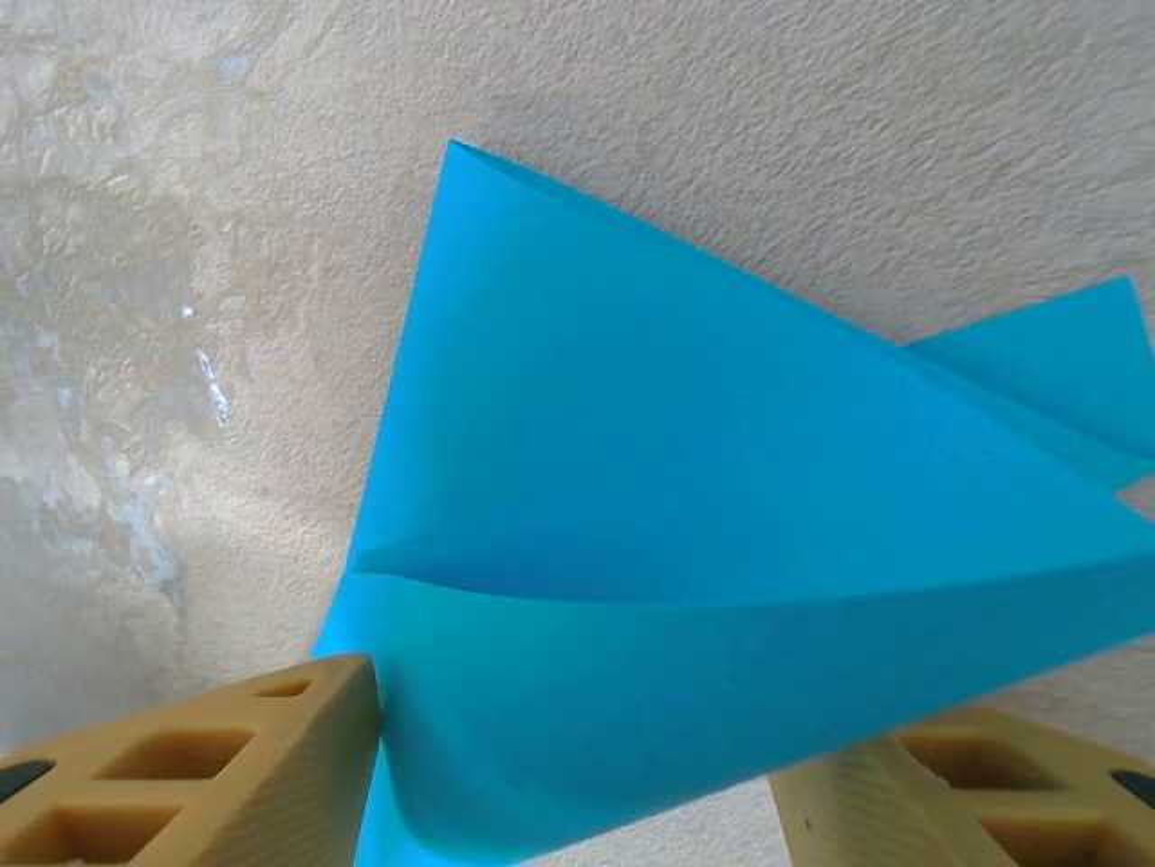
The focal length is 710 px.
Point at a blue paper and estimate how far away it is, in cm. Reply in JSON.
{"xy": [692, 533], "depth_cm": 8.0}
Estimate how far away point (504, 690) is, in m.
0.083
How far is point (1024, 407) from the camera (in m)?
0.066
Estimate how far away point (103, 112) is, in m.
0.101
